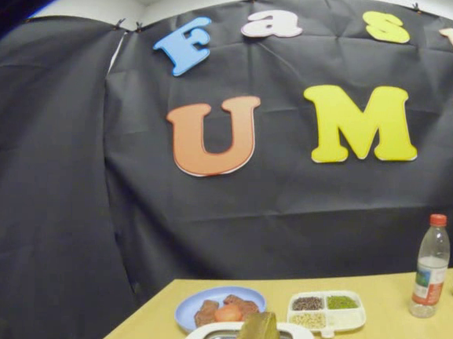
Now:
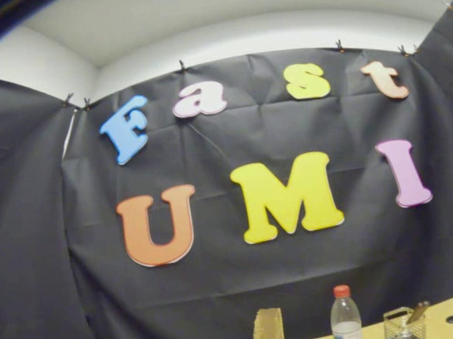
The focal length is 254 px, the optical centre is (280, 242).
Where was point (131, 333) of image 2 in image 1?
[164, 253]
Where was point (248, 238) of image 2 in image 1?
[315, 157]
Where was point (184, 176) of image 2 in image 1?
[249, 89]
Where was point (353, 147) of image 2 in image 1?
[431, 93]
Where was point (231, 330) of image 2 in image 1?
[283, 255]
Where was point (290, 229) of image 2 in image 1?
[362, 155]
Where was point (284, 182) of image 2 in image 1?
[361, 108]
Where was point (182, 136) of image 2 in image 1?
[250, 53]
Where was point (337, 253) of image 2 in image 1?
[406, 188]
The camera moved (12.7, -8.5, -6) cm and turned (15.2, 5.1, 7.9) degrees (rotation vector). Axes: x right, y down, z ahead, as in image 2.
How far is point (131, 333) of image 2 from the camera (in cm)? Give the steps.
In image 1: (164, 253)
Lens distortion: too large to triangulate
Estimated depth ≈ 80.3 cm
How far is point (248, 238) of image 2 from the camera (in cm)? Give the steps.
In image 1: (315, 157)
Lens distortion: too large to triangulate
Estimated depth ≈ 85.3 cm
